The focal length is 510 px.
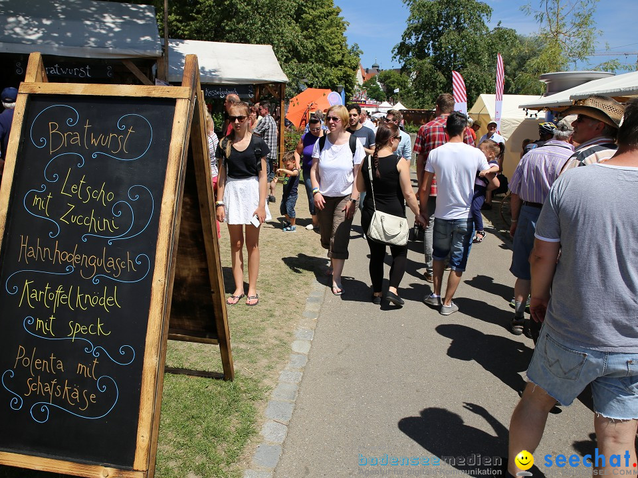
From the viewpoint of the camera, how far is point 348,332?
4634 millimetres

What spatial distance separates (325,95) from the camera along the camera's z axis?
18038mm

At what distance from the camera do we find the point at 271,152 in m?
8.67

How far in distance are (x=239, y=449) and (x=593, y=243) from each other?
6.96ft

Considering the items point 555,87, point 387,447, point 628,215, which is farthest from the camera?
point 555,87

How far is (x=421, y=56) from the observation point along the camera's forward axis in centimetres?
3157

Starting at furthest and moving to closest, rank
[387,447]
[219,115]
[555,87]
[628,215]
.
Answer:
1. [219,115]
2. [555,87]
3. [387,447]
4. [628,215]

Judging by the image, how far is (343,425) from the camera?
10.5ft

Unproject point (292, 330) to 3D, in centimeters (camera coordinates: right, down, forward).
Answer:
(-24, 83, 460)

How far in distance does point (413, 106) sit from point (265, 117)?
42245mm

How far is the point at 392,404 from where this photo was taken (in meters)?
3.46

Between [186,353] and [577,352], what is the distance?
9.23 ft

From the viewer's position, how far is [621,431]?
2.19 m

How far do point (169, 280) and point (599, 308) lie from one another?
1.88 meters

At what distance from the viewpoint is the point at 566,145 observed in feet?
14.3

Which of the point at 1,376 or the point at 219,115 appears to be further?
the point at 219,115

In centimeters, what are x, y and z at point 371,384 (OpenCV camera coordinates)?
(38, 106, 372)

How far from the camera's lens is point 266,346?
422 centimetres

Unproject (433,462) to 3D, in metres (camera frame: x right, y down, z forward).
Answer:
(0.65, 1.26, 2.89)

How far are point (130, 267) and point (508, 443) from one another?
2392 millimetres

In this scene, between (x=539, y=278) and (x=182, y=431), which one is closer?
(x=539, y=278)

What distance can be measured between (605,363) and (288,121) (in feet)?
51.2
